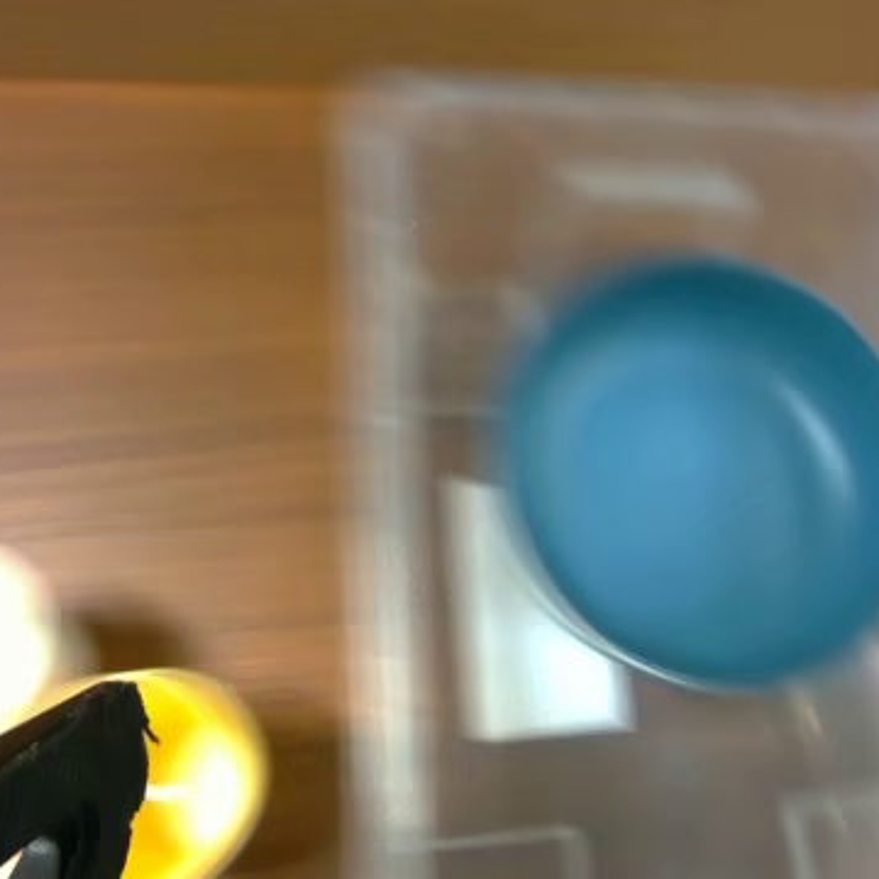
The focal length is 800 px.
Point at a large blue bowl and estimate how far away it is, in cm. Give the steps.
Pixel: (711, 460)
Opposite edges: (625, 267), (797, 669)
Apparent size = √((797 − 625)² + (669 − 267)²) = 437 px
Real size ≈ 19.9 cm
Depth = focal length × real size ÷ apparent size = 800 × 19.9 ÷ 437 = 36.4 cm
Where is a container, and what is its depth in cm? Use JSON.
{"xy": [548, 767], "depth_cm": 35.6}
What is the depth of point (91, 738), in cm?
8.4
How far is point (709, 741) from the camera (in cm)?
37.2
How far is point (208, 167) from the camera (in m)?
0.45
